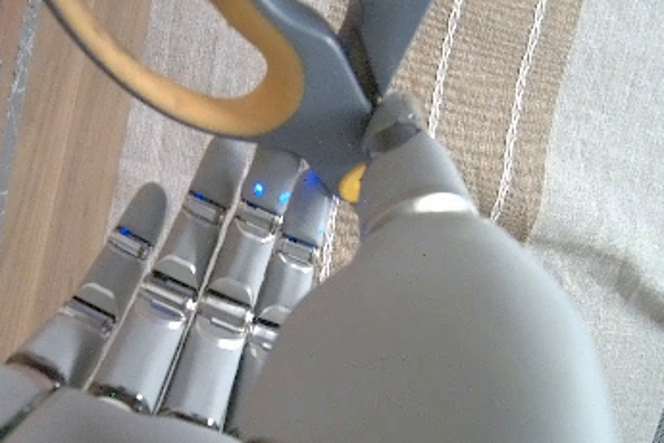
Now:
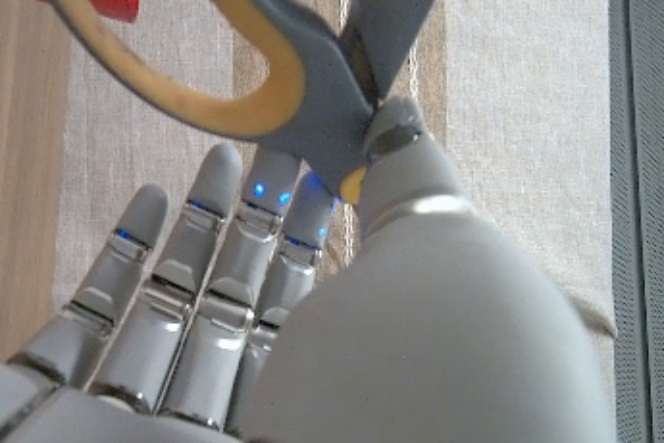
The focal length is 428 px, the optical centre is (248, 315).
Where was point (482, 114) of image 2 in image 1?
[611, 60]
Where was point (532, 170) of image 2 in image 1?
[650, 137]
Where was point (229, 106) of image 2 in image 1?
moved
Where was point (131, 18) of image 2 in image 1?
out of view
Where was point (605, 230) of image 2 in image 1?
out of view
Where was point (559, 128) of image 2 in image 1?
out of view
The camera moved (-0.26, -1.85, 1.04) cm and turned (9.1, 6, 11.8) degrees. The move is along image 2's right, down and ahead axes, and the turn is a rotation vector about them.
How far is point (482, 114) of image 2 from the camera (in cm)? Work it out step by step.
In image 1: (611, 60)
Lens distortion: small, but non-square pixels can throw off triangulation
Depth ≈ 64.4 cm
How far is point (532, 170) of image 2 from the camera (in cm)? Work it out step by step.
In image 1: (650, 137)
Lens distortion: small, but non-square pixels can throw off triangulation
Depth ≈ 65.1 cm
